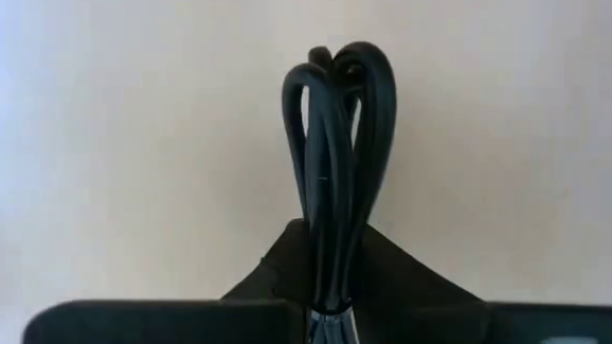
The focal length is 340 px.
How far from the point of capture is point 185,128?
139mm

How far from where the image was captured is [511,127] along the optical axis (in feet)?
0.38

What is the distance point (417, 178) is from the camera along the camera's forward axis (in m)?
0.12

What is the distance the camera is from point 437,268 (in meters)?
0.12

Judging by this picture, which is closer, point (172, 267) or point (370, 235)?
point (370, 235)

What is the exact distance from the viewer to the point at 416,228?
4.93 inches

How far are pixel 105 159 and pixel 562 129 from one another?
176 mm

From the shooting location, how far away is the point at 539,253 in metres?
0.12

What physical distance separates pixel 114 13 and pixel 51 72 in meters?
0.04

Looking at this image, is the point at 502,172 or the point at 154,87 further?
the point at 154,87

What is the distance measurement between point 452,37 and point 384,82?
0.05m

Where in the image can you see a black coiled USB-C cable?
(336, 143)

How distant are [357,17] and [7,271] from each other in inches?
8.24

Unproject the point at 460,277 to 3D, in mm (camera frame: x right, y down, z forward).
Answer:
(56, 38, 124)

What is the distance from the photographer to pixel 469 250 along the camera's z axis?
122 millimetres

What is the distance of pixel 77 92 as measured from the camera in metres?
0.15

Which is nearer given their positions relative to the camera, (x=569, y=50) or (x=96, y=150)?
(x=569, y=50)

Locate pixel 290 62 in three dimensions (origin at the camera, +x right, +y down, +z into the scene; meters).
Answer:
(-0.006, -0.040, 0.127)
